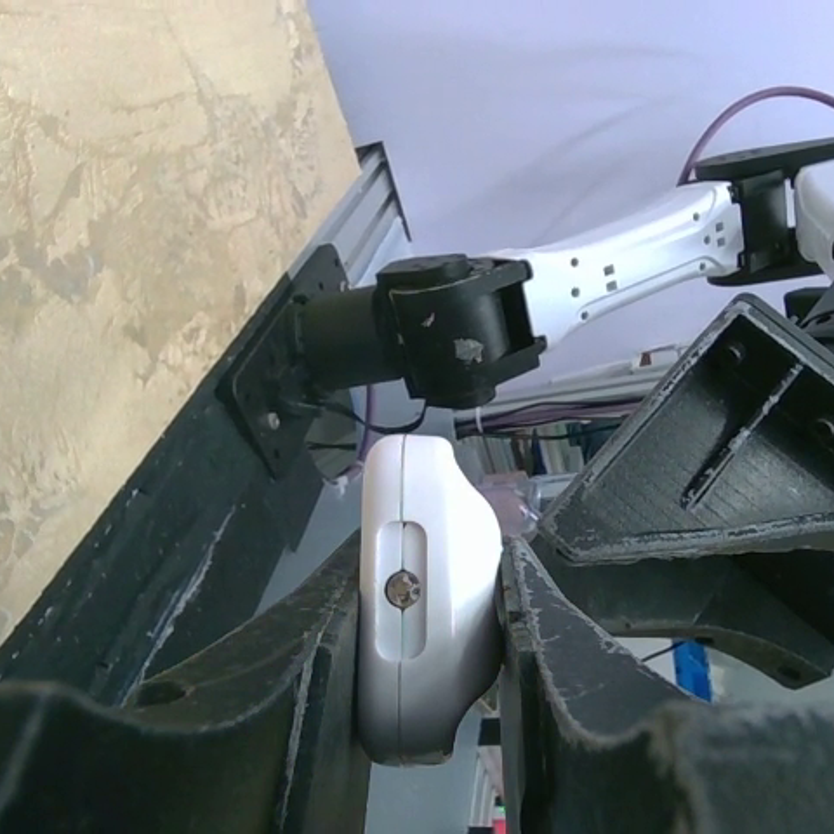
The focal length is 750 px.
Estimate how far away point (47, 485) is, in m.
0.275
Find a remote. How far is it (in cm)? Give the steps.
Location: (426, 600)
Edges: (427, 764), (432, 437)
Size in the image = sqrt((432 - 427)**2 + (764 - 437)**2) = 327 px
True size ~ 5.0 cm
Distance = focal length * true size / size in the image = 750 * 5.0 / 327 = 11.5 cm
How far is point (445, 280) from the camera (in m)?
0.421
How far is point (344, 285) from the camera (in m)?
0.554
